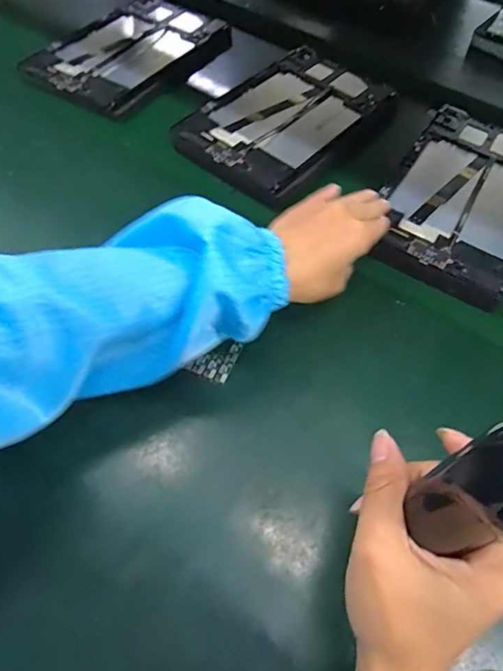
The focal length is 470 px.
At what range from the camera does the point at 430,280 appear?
1.379ft

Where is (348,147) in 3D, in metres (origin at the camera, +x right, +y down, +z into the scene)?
(0.112, -0.217, 0.518)

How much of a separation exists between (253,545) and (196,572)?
0.137 ft

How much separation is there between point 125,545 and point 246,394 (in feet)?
0.438

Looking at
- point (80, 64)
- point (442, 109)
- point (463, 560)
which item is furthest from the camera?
point (80, 64)

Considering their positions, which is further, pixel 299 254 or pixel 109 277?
pixel 299 254

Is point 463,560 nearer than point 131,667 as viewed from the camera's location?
Yes

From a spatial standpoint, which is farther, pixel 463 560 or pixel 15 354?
pixel 15 354

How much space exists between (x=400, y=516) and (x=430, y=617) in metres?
0.040

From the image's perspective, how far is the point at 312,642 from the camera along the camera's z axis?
0.301m

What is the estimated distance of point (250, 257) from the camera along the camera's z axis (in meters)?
0.322

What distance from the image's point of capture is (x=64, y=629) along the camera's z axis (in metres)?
0.323

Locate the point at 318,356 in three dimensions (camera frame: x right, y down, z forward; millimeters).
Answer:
(58, 17, 394)

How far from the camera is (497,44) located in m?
0.604

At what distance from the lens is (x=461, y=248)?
413 millimetres

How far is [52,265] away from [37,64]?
43.4cm

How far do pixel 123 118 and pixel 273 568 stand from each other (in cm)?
49.1

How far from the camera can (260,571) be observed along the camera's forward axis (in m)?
0.330

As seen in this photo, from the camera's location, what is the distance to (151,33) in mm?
616

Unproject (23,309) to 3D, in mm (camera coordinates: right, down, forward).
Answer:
(-127, -16, 282)

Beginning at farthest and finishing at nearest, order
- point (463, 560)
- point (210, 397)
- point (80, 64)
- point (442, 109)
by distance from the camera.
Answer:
point (80, 64) → point (442, 109) → point (210, 397) → point (463, 560)

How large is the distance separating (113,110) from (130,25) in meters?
0.196

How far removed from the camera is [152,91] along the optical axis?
573 mm
